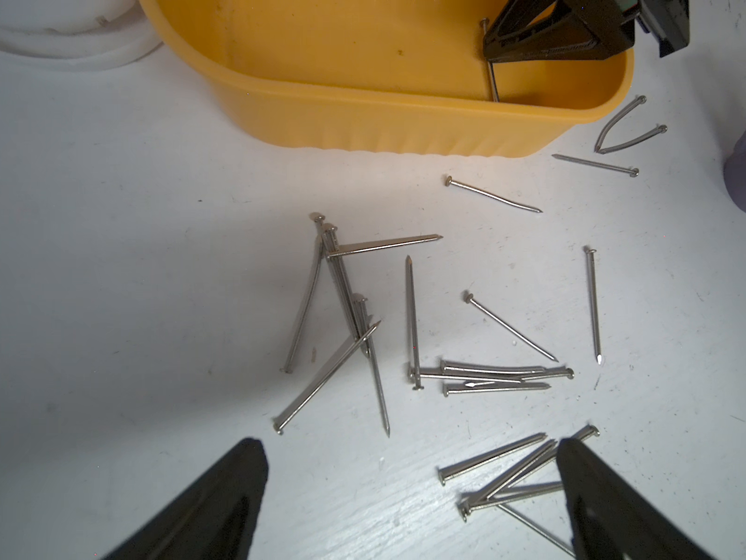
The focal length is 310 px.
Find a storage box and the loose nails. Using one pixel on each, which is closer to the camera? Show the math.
Storage box: pixel (408, 127), depth ~ 16.6 cm
Loose nails: pixel (495, 375), depth ~ 19.4 cm
Compare the depths: 16.6 < 19.4
Answer: storage box
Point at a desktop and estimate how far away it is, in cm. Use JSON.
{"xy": [117, 241], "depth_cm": 16.1}
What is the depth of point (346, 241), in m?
0.190
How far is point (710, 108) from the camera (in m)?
0.291
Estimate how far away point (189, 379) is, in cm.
15.9
